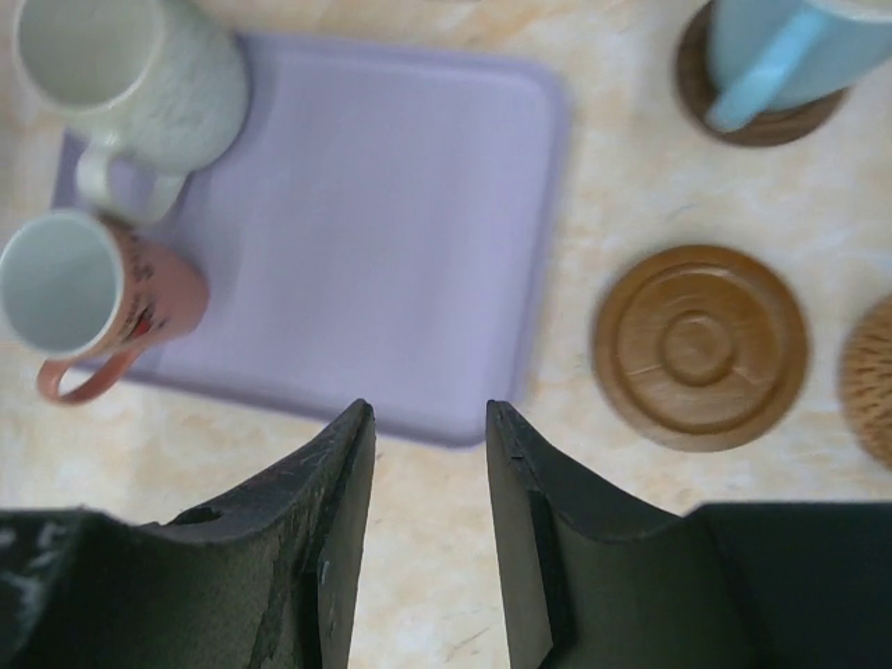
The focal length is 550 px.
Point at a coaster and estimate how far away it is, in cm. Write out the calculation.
Pixel: (701, 340)
Opposite edges: (594, 348), (807, 348)
Apparent size = 807 − 594 = 213 px
Physical size ≈ 10.8 cm
Depth = focal length × physical size / apparent size = 550 × 10.8 / 213 = 27.9 cm
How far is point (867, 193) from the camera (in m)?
0.284
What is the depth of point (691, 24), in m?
0.294
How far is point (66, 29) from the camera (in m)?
0.273
